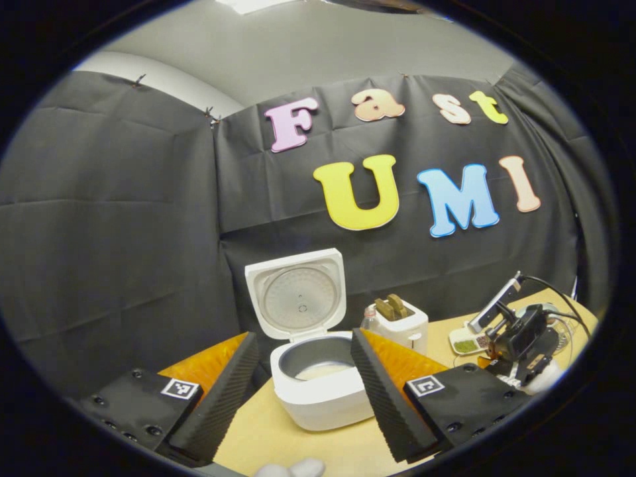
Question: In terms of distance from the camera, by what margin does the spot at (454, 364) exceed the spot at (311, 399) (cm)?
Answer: about 12.8 cm

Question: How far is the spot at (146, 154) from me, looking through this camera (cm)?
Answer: about 64.0 cm

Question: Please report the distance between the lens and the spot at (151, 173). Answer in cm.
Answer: about 67.3 cm

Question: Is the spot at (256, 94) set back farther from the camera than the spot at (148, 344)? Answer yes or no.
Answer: yes

